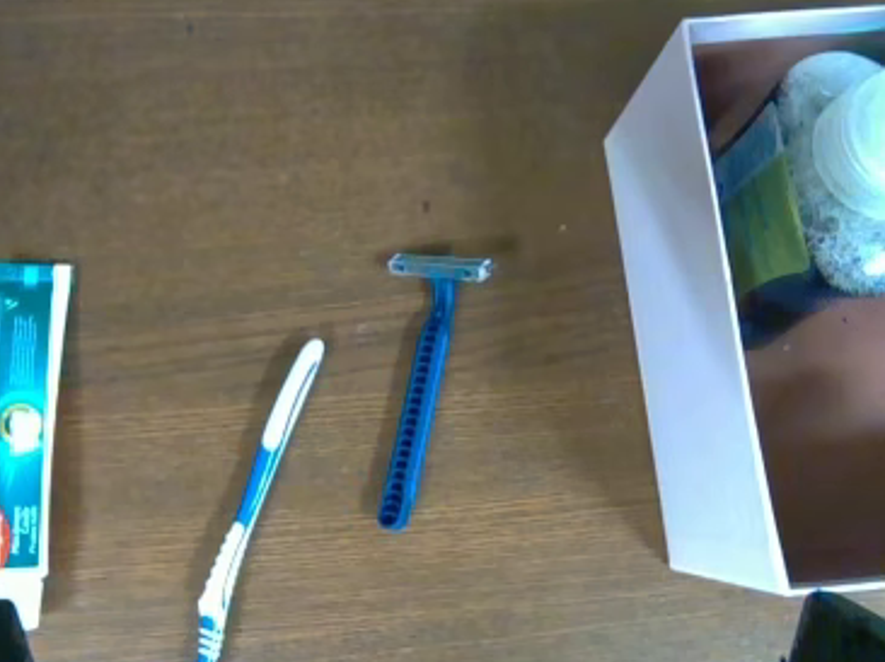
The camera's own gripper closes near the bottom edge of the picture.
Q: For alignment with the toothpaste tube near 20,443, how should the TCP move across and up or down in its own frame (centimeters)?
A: 15.2 centimeters left, 8.7 centimeters down
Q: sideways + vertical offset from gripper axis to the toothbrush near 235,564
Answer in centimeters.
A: 7.1 centimeters left, 13.4 centimeters down
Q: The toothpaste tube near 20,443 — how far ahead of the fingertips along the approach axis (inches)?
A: Approx. 7.2 inches
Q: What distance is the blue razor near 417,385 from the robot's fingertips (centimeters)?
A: Approx. 22.9 centimeters
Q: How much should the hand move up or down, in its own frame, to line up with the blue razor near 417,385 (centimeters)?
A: 7.9 centimeters down
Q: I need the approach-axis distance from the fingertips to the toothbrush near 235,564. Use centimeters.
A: Approx. 17.0 centimeters
